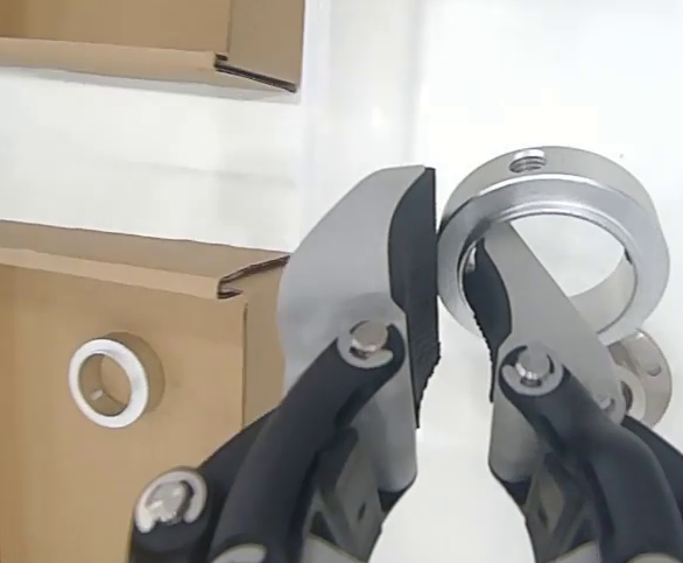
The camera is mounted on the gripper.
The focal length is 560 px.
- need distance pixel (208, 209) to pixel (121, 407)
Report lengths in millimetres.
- 125 millimetres
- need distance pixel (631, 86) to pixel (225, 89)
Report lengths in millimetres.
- 196 millimetres
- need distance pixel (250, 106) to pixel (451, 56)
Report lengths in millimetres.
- 105 millimetres
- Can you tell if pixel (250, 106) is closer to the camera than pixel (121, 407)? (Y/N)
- Y
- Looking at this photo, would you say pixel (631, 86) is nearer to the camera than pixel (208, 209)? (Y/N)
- Y
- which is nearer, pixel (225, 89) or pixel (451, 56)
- Pixel (451, 56)
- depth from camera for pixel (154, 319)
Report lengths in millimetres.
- 325 millimetres
